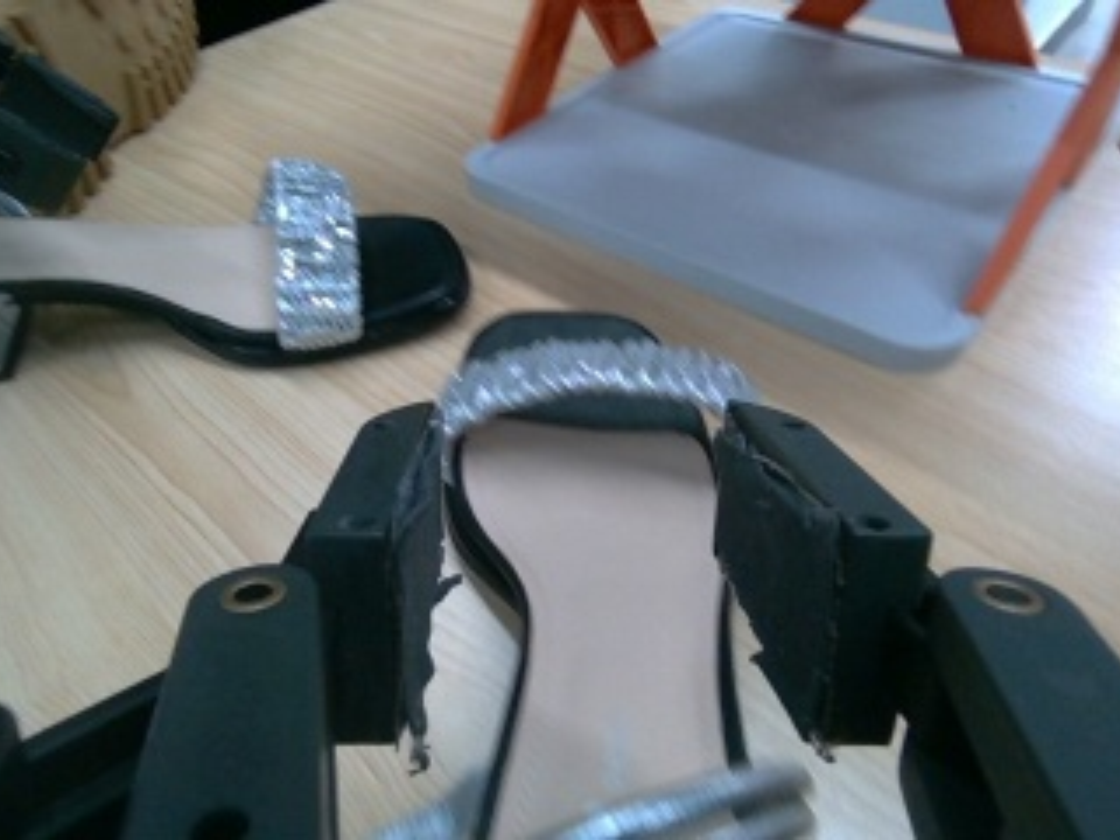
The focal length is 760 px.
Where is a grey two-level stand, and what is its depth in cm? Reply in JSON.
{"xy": [827, 194], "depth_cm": 33.9}
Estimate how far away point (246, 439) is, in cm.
27.4
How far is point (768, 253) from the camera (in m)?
0.311
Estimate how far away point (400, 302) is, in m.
0.294
